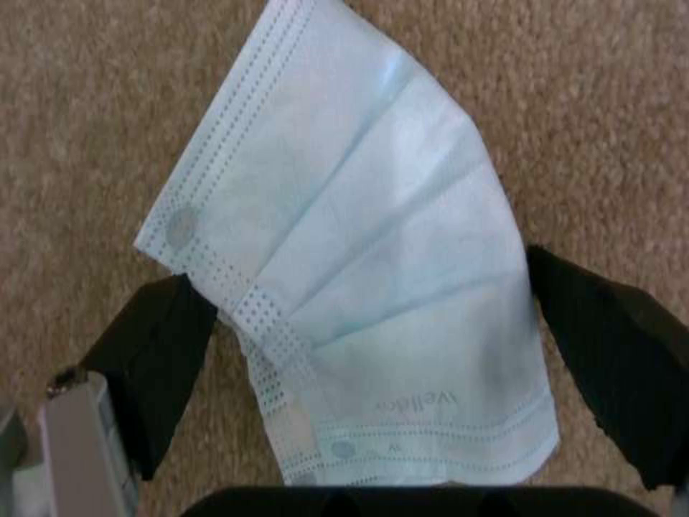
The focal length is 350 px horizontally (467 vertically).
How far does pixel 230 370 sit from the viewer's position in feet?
0.402

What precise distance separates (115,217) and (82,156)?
0.73 inches

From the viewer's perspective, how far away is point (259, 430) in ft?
0.403

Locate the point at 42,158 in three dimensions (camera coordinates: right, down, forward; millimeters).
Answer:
(-102, -26, 116)

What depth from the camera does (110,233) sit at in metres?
0.118

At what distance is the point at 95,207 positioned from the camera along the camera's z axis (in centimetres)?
11.8

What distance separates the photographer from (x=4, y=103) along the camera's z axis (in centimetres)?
11.5

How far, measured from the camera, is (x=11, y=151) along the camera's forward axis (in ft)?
0.381

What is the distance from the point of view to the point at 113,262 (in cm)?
11.9

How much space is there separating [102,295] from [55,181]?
0.033m

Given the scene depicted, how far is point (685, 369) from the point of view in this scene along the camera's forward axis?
0.067 metres

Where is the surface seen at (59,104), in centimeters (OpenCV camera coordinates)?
(-9.6, -3.9, 11.5)

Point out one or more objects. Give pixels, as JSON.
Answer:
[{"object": "blue face mask", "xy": [352, 287]}]
